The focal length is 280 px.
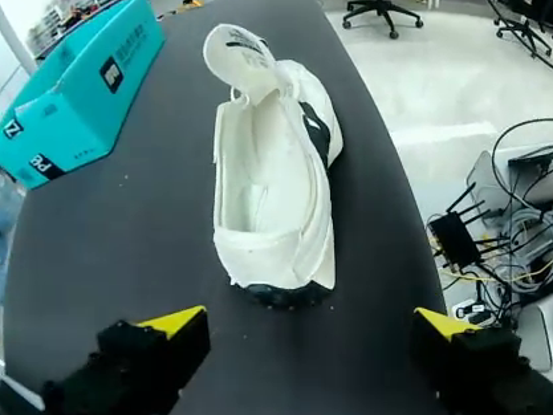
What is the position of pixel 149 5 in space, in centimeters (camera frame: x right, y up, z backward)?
(-32.3, 48.4, -49.4)

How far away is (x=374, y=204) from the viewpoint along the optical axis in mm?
265

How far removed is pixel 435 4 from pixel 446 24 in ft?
1.403

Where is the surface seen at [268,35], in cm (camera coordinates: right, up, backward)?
(-2.4, 34.1, -47.9)

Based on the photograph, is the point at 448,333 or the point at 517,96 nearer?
the point at 448,333

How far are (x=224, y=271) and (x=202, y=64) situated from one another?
0.400m

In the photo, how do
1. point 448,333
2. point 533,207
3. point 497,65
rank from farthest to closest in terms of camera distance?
point 497,65
point 533,207
point 448,333

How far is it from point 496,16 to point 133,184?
140.75 inches

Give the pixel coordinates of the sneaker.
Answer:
(275, 182)

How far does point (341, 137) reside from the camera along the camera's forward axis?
0.301m

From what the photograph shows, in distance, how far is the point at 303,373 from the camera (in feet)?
0.675

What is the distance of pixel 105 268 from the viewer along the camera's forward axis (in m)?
0.296

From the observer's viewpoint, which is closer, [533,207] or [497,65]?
[533,207]

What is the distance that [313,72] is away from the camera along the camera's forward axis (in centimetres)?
38.6

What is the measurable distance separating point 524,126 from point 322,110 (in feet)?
5.507

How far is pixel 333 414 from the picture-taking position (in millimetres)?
183

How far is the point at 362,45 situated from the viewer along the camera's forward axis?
1669 mm

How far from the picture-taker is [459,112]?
1243 millimetres
